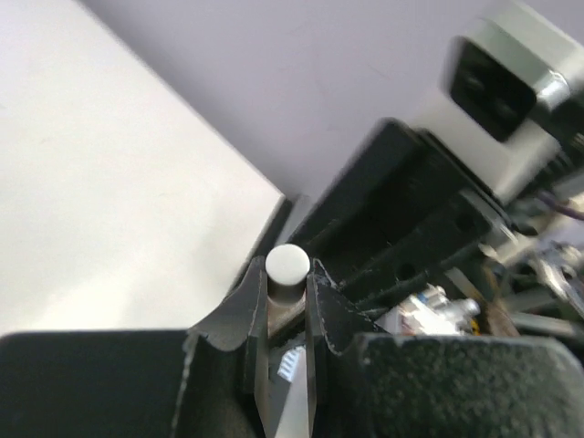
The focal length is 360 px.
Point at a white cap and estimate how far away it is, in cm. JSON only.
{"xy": [286, 260], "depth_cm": 13.1}
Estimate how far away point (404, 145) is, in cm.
17.2
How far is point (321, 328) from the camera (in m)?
0.079
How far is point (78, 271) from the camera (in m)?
0.452
